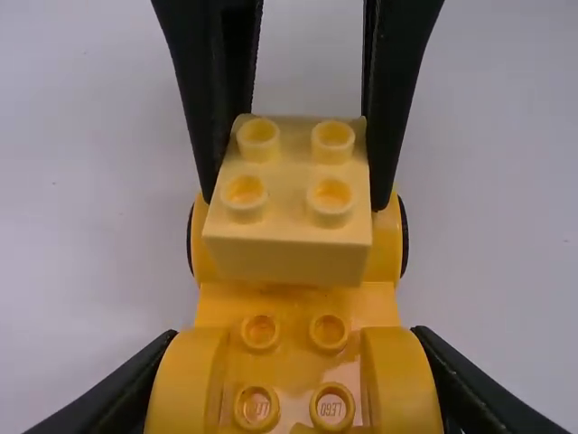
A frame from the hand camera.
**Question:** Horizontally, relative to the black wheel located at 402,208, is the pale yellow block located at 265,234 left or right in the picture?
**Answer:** Left.

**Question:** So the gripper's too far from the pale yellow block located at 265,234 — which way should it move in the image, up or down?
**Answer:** Up.

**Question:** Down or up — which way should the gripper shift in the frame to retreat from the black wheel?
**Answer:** Down.

